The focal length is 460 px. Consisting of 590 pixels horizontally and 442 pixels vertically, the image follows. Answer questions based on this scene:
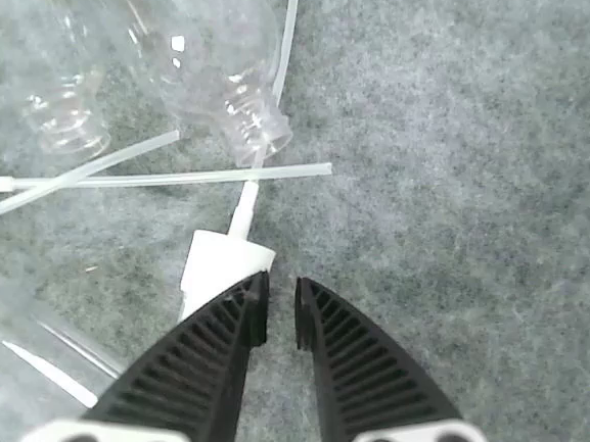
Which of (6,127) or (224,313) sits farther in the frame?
(6,127)

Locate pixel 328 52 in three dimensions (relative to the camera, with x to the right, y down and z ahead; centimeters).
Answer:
(1.1, -5.4, 14.7)

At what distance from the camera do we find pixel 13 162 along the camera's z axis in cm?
15.0

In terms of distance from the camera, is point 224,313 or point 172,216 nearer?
point 224,313

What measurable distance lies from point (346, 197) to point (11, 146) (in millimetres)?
107

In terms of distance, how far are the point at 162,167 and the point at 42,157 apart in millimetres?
38

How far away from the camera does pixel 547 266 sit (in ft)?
0.446

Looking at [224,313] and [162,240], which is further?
[162,240]

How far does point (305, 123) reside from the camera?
0.475 ft

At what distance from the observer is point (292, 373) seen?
0.456 feet

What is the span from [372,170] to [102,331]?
0.314 feet

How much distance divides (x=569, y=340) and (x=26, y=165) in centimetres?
17.5

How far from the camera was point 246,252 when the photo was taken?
0.431ft

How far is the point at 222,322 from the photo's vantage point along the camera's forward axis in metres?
0.111

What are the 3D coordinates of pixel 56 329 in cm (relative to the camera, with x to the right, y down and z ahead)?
(-7.2, 3.3, 14.5)

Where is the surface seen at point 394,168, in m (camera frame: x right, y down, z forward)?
(0.031, -0.016, 0.141)

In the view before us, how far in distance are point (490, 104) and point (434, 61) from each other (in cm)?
2.2

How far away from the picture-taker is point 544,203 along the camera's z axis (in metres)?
0.138

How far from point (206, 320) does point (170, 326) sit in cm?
4.0

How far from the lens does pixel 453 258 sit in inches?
5.43

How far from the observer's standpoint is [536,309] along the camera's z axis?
135 mm
